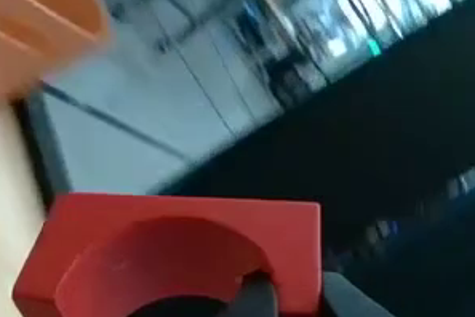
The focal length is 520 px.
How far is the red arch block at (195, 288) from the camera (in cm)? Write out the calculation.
Physical size ≈ 6.0 cm
Endpoints: (18, 281), (319, 294)
Apparent size = sqrt((319 - 18)^2 + (294 - 281)^2) = 301 px
Distance from the camera = focal length * physical size / apparent size = 520 * 6.0 / 301 = 10.4 cm
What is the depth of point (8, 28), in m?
0.378
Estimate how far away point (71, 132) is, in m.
2.221
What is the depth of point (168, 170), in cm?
289.0
